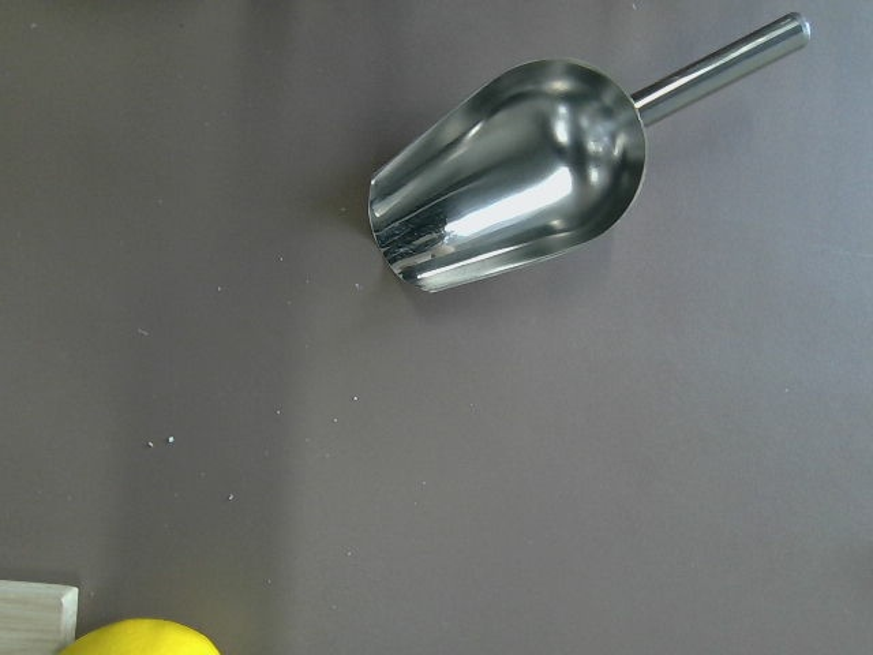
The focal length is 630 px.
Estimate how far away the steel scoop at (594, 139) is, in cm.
32.3
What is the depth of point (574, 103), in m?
0.324
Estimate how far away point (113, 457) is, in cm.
34.3
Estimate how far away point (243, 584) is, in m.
0.349
